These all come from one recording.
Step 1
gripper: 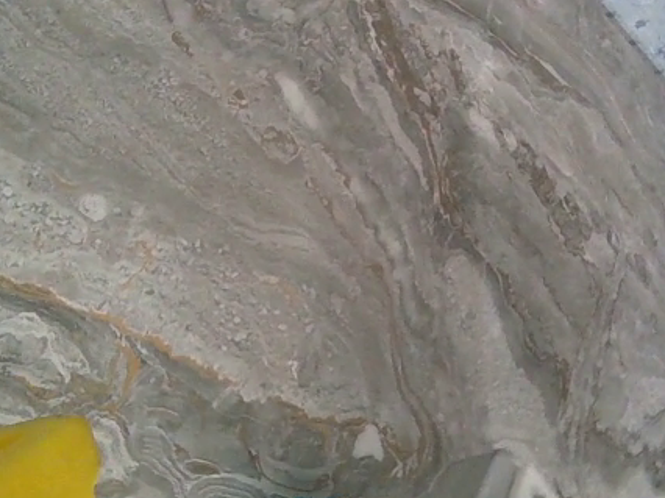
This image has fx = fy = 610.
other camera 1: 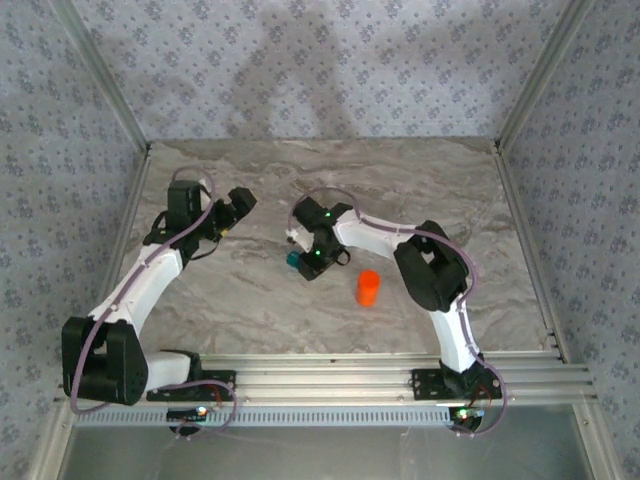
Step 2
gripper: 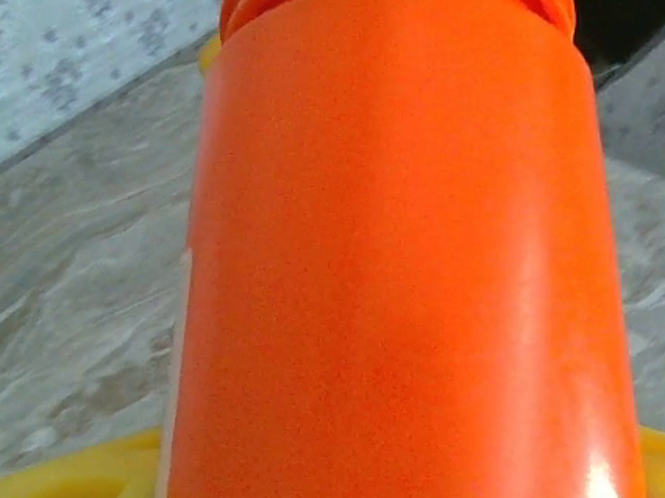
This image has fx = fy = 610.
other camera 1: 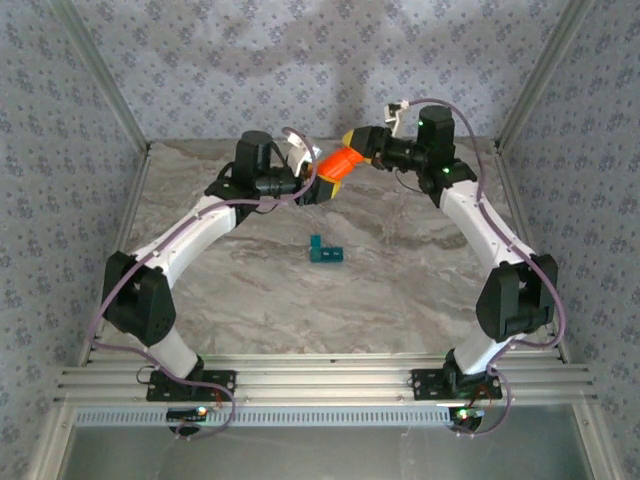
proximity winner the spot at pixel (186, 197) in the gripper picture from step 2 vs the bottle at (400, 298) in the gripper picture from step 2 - The bottle at (400, 298) in the gripper picture from step 2.
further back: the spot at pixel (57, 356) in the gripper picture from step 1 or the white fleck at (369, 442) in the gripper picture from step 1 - The white fleck at (369, 442) in the gripper picture from step 1.
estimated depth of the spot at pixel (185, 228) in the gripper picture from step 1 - 0.266 metres.
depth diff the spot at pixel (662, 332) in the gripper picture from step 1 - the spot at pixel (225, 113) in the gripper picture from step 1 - 0.290 metres.
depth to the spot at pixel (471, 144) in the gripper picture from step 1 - 0.399 metres.
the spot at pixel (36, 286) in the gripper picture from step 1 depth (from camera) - 0.229 metres.
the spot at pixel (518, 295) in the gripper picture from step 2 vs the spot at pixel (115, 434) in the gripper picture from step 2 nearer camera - The spot at pixel (518, 295) in the gripper picture from step 2.
